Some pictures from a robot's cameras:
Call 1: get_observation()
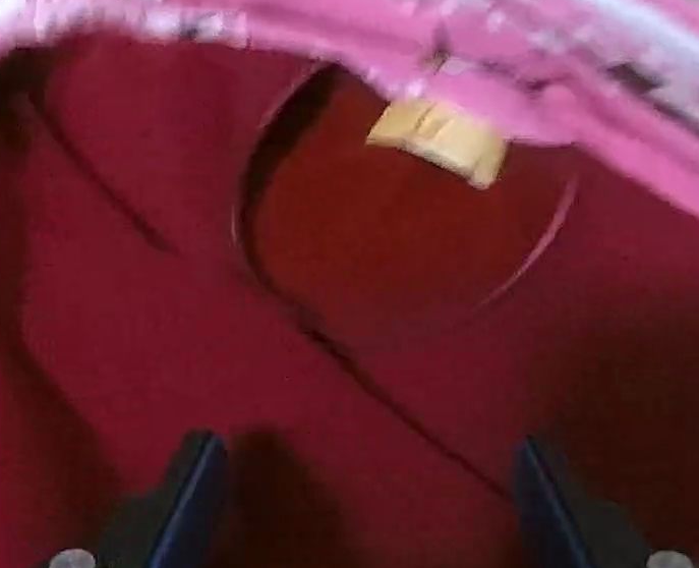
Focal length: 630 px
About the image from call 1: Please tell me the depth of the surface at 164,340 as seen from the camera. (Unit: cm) 16.2 cm from the camera.
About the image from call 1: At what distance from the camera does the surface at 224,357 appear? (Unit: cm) Somewhere near 15.9 cm.
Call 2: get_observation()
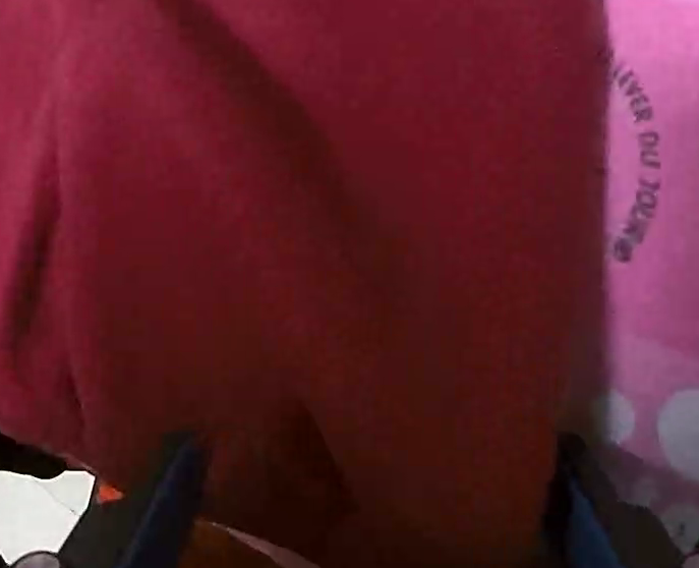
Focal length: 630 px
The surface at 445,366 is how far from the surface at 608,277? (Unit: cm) Close to 3.6 cm.
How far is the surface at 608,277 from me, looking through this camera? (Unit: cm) Close to 11.1 cm.
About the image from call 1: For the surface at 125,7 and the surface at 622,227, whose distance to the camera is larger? The surface at 125,7 is more distant.
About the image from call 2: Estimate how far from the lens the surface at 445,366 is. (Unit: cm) Its depth is about 11.9 cm.
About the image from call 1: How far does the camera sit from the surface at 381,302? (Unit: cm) Approximately 16.9 cm.
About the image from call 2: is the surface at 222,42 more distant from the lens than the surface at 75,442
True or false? false
